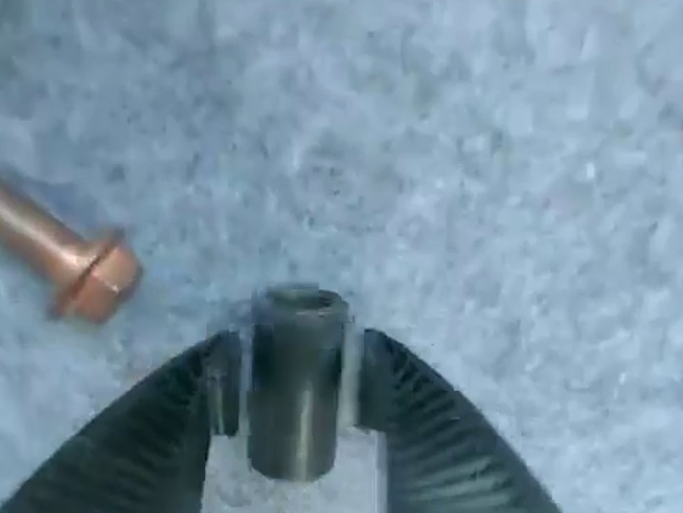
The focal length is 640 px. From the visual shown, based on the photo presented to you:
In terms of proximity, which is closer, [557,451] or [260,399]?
[260,399]

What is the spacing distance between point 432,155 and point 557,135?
23mm

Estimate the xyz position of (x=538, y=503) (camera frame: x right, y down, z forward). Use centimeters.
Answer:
(2.5, 3.2, 8.6)

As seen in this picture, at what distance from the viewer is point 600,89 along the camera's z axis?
119mm

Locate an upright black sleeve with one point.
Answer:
(294, 394)

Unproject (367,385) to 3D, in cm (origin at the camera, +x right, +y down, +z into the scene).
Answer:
(0.5, 2.3, 11.6)

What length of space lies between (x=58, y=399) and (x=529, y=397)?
0.097 meters

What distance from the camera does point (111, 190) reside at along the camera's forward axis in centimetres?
11.8

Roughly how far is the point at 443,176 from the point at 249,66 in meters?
0.041

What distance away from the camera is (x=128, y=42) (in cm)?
11.0

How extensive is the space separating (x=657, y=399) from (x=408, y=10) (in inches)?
3.77

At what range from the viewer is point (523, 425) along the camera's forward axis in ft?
0.460

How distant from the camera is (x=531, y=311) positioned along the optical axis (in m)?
0.132

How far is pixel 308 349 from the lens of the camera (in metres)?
0.108

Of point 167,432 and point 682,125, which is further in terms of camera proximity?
point 682,125

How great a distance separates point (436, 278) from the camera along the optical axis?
0.128 meters

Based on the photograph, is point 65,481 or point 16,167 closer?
point 65,481

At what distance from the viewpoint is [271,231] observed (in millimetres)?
123
